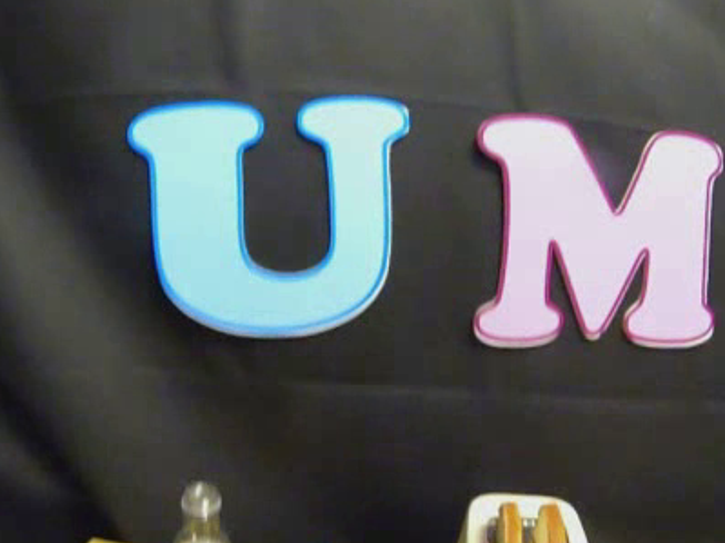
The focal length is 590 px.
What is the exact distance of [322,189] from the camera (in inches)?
25.80

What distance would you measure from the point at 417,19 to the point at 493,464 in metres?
0.604

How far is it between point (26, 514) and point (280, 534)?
0.360 m

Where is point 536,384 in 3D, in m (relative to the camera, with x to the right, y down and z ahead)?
(0.216, 0.143, 0.667)

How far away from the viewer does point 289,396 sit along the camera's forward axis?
0.654m

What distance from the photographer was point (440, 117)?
66.1cm

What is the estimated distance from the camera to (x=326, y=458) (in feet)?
2.150

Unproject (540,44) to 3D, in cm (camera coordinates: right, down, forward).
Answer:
(24.4, -31.4, 65.5)

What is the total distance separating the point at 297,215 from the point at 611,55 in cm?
48.0

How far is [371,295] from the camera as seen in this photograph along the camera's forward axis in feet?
2.152

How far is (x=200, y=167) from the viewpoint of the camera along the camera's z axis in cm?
64.9

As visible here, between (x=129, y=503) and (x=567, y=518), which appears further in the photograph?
(x=129, y=503)

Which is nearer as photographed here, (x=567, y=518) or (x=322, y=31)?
(x=567, y=518)

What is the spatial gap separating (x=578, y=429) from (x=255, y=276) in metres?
0.450

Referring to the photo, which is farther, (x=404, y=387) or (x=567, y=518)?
(x=404, y=387)

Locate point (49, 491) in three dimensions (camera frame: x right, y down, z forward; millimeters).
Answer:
(-398, 335, 634)

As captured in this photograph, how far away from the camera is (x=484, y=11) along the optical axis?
65.4 cm

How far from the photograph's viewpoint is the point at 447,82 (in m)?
0.659

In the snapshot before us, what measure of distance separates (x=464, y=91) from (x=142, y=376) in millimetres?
548

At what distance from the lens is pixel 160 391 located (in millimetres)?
647

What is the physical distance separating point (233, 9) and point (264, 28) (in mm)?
47
